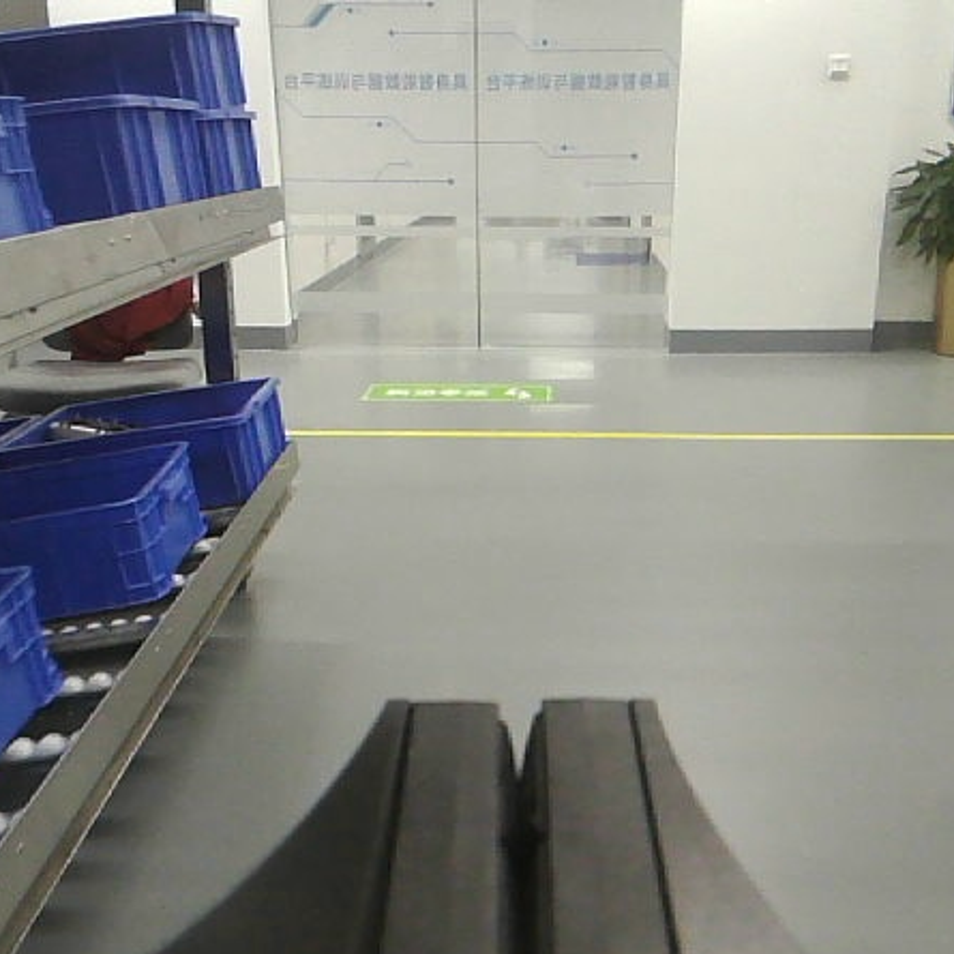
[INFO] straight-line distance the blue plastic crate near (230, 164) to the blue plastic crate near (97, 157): 54.5 cm
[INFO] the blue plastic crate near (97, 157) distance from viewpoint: 141.2 cm
